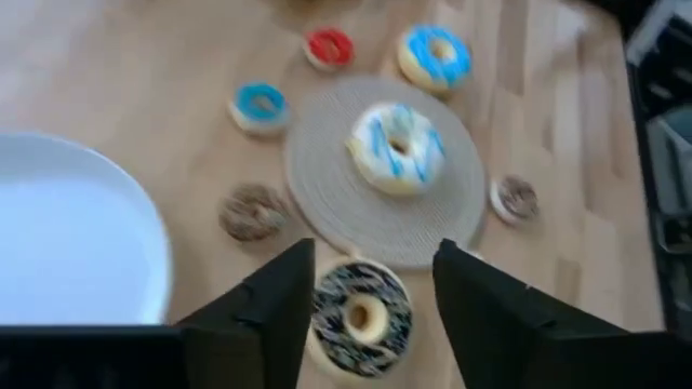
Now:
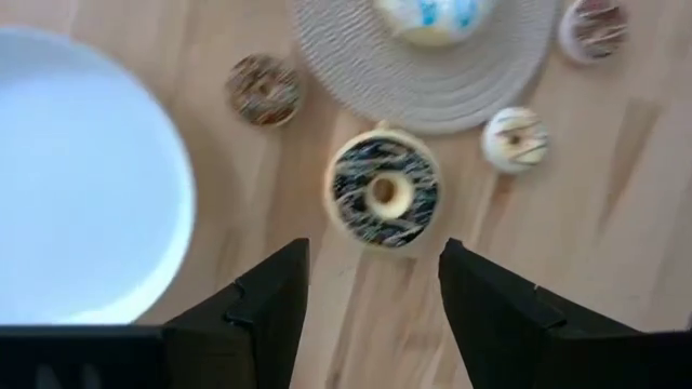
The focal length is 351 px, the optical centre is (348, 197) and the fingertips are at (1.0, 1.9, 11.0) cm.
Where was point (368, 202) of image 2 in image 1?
[346, 324]
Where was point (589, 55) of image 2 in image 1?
[516, 215]
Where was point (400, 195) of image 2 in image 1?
[376, 320]
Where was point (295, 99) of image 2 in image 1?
[282, 224]
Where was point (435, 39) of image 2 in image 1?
[402, 188]
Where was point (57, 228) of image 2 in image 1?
out of view
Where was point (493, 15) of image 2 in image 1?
[442, 179]
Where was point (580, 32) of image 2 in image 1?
[505, 199]
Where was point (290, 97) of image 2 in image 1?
[278, 221]
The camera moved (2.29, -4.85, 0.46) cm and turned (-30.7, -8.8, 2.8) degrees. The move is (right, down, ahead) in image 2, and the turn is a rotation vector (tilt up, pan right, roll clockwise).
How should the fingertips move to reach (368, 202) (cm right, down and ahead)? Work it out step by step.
Match in image 1: (346, 324)
Lens distortion: small
With the camera's turn undone = (346, 324) rotated by (30.7, 8.8, -2.8) degrees = (402, 129)
Disparity in y = 129 - 202 = -73 px
Pixels from centre = 129 - 197 = -68 px
Depth = (focal length * move down - pixels from centre * move ahead) / disparity = (351 * (-4.85) - (-68) * 0.46) / (-73) = (-1702.35 - (-31.28)) / (-73) = -1671.07 / (-73) = 22.9 cm
Right of the camera = (x - centre x) * depth / focal length = (368 - 348) * 22.9 / 351 = 1.3 cm
Down from the camera = (y - centre y) * depth / focal length = (202 - 197) * 22.9 / 351 = 0.3 cm
Offset = (right, down, depth) - fingertips = (1.3, 0.3, 22.9) - (1.0, 1.9, 11.0) = (0.3, -1.6, 11.9) cm
Between the fingers? no
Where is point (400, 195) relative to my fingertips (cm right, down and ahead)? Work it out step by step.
Match in image 1: (376, 320)
Lens distortion: small
With the camera's turn undone = (376, 320) rotated by (30.7, 8.8, -2.8) degrees = (432, 124)
Disparity in y = 124 - 195 = -71 px
Pixels from centre = 124 - 197 = -73 px
Depth = (focal length * move down - pixels from centre * move ahead) / disparity = (351 * (-4.85) - (-73) * 0.46) / (-71) = (-1702.35 - (-33.58)) / (-71) = -1668.77 / (-71) = 23.5 cm
Right of the camera = (x - centre x) * depth / focal length = (400 - 348) * 23.5 / 351 = 3.5 cm
Down from the camera = (y - centre y) * depth / focal length = (195 - 197) * 23.5 / 351 = -0.1 cm
Offset = (right, down, depth) - fingertips = (3.5, -0.1, 23.5) - (1.0, 1.9, 11.0) = (2.5, -2.0, 12.5) cm
Between the fingers? no
